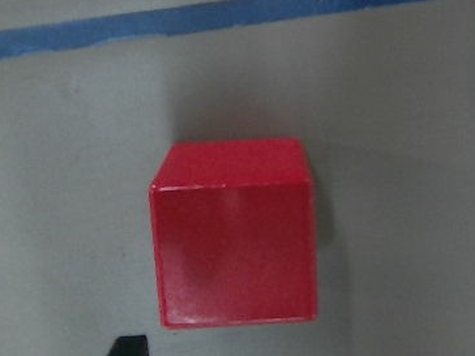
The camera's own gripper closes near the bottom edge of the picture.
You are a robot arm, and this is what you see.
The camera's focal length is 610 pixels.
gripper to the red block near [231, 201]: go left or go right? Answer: Left, judging by the image.
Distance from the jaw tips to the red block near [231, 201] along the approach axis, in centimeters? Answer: Approx. 2.5 centimeters.
